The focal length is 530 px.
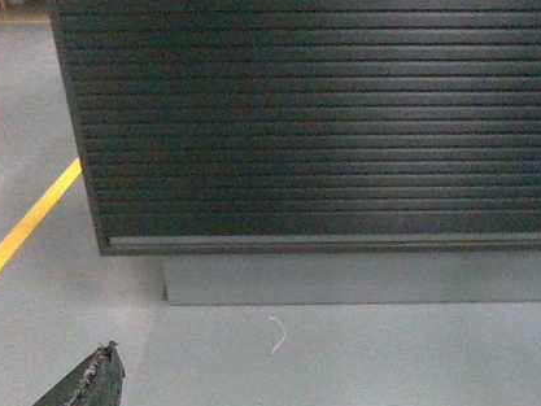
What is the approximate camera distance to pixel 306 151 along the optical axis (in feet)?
2.720

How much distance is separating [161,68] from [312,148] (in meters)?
0.252

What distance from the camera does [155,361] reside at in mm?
881

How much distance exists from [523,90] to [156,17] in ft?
1.757

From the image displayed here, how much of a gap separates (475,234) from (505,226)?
49 millimetres

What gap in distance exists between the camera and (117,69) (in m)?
0.780

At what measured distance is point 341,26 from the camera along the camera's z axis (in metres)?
0.766

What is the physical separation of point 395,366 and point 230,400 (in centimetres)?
28.2

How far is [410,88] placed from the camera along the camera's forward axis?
0.767m

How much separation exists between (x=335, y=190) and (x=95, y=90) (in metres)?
0.394

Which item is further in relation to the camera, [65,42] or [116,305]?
[116,305]

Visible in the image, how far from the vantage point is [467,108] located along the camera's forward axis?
2.526 ft

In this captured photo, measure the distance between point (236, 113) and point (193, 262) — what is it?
0.339 m

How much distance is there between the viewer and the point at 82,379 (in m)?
0.086

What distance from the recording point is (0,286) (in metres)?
1.183

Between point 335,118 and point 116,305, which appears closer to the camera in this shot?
point 335,118

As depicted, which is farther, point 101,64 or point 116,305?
point 116,305

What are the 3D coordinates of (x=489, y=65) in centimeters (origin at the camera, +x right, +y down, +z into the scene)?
(30.8, -19.3, 74.5)

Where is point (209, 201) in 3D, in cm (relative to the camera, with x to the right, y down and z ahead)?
(-10.2, -0.1, 88.2)

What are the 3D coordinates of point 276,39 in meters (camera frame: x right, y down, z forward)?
(0.010, -0.234, 0.777)

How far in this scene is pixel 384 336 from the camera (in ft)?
3.040
